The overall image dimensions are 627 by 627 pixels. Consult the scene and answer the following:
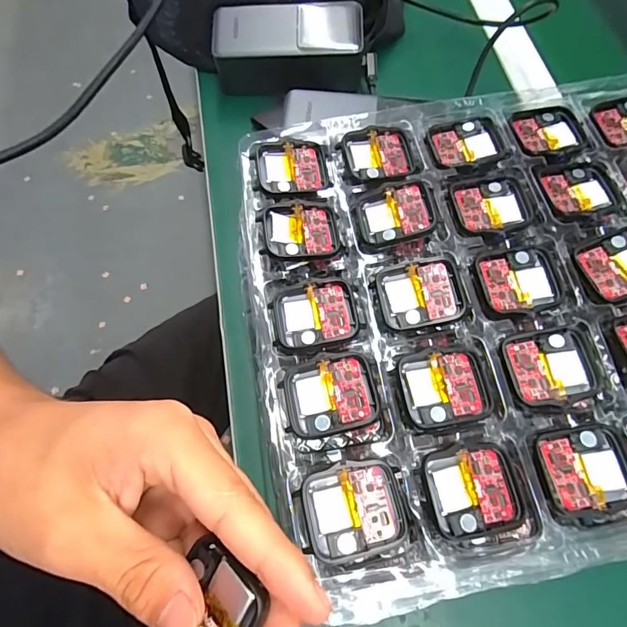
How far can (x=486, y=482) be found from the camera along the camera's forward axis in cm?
19.9

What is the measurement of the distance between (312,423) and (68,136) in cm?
142.3

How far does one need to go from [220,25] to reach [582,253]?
0.348m

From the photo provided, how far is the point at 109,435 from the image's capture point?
0.161 metres

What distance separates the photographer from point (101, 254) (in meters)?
1.205

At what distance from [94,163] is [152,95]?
0.293 meters

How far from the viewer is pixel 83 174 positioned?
48.65 inches

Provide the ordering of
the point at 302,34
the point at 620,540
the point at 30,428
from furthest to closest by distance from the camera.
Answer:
the point at 302,34
the point at 620,540
the point at 30,428

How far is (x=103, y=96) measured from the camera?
130.5cm

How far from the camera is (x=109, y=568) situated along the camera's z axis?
0.150 meters

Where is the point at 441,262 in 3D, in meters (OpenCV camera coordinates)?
(0.069, -0.027, 0.235)

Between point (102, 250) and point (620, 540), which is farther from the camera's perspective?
point (102, 250)

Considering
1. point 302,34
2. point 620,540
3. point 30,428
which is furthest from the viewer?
point 302,34

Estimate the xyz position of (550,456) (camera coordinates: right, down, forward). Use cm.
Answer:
(11.2, 6.7, 20.5)

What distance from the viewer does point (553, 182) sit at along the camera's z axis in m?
0.265

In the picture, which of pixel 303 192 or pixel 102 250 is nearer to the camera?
pixel 303 192

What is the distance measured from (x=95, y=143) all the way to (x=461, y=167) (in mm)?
1320

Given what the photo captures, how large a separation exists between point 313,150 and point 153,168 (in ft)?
3.651

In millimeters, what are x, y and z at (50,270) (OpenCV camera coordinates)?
(-709, -116, 1171)

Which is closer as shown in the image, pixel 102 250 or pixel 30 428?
pixel 30 428

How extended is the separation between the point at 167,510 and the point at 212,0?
41.9cm

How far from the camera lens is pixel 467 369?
21.9 cm

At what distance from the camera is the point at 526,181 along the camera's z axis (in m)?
0.262
